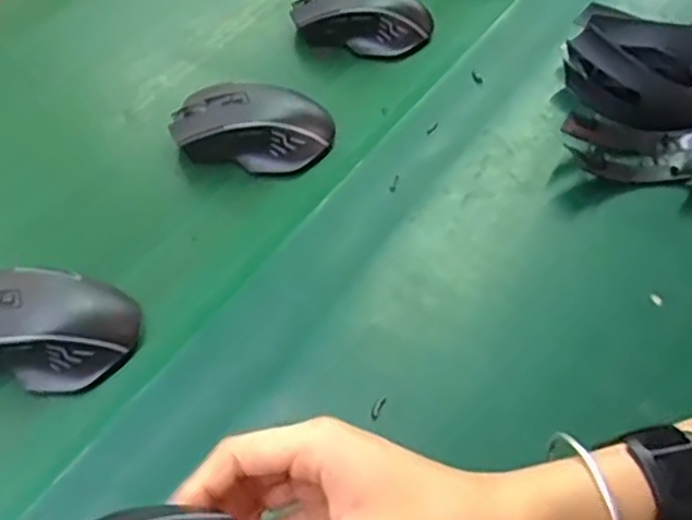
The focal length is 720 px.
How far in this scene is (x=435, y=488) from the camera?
0.979 feet

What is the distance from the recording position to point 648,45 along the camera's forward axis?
0.510 m

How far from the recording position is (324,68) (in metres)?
0.593

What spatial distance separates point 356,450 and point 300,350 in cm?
13.2

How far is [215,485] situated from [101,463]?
111 millimetres

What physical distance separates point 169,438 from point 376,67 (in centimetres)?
34.8

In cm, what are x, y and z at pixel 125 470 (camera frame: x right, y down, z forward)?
(-11.6, 11.0, 38.5)

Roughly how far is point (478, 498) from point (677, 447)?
0.313 feet

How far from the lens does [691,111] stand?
514 mm

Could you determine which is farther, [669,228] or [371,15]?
[371,15]

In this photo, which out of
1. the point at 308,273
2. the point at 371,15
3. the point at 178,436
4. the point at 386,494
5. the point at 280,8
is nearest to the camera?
the point at 386,494

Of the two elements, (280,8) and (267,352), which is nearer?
(267,352)

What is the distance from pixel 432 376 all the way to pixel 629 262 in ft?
0.488

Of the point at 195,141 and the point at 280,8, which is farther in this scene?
the point at 280,8

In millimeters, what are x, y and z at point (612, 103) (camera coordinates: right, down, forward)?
(195, -115, 532)

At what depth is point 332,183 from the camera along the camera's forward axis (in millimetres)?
507

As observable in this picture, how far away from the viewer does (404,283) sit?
0.454 m

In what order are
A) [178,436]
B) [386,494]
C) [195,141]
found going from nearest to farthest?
[386,494], [178,436], [195,141]

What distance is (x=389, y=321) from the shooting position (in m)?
0.440

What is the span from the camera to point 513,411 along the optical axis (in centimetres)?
41.5

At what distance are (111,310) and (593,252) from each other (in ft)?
0.980

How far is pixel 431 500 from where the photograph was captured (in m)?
0.294

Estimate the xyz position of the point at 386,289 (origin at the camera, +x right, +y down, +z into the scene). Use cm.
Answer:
(2.5, 1.8, 45.2)
